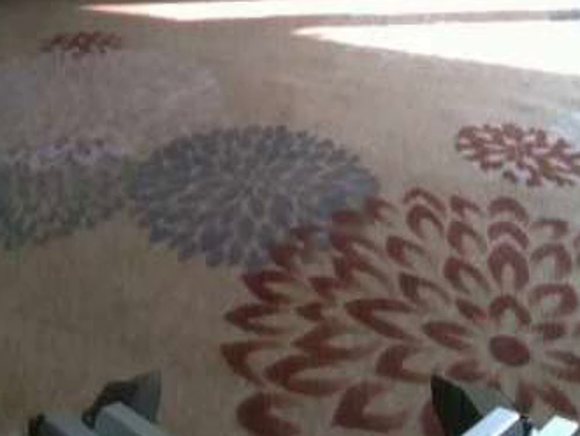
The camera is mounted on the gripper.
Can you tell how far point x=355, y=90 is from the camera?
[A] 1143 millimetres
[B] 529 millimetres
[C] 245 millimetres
A
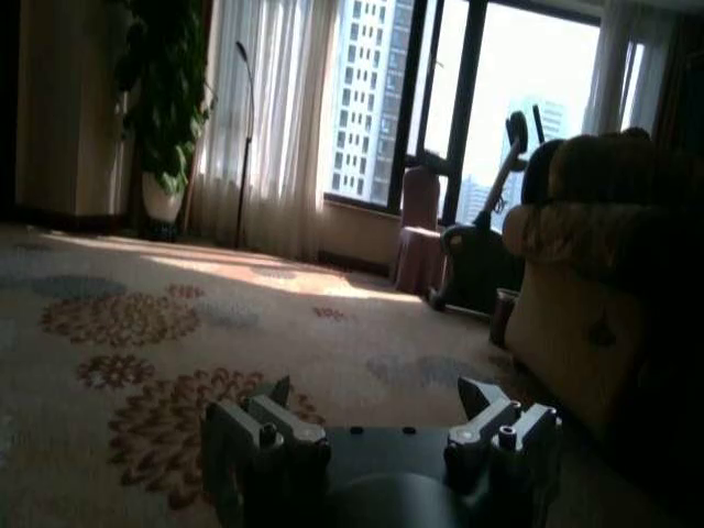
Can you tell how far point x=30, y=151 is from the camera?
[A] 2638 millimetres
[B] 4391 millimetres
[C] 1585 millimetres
A
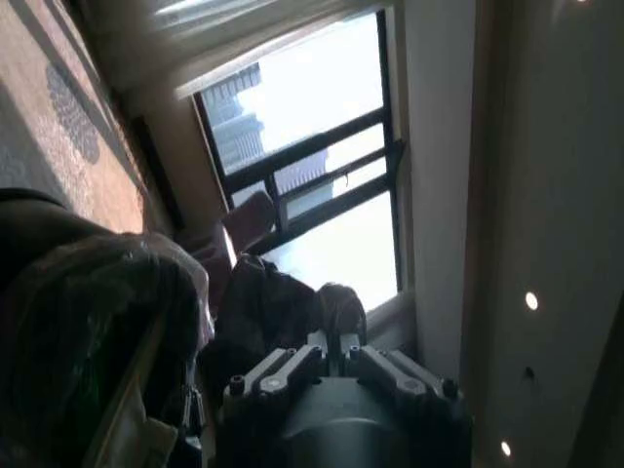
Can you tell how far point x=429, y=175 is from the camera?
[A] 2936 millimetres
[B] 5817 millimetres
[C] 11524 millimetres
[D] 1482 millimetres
A
